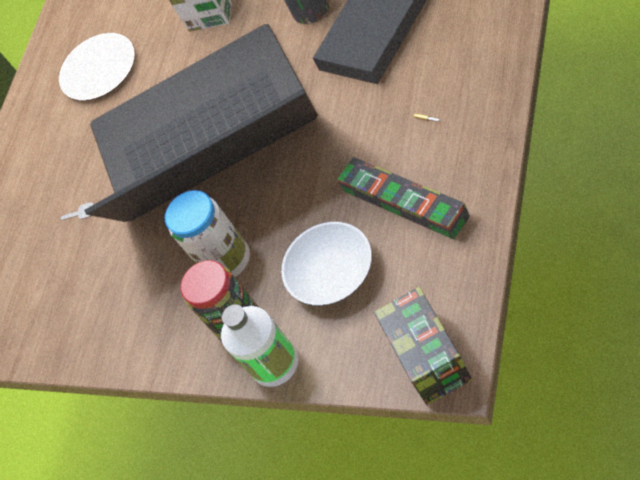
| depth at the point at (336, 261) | 1.6 meters |
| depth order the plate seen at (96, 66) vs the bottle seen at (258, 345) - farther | the plate |
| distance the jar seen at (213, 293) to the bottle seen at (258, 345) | 0.1 meters |
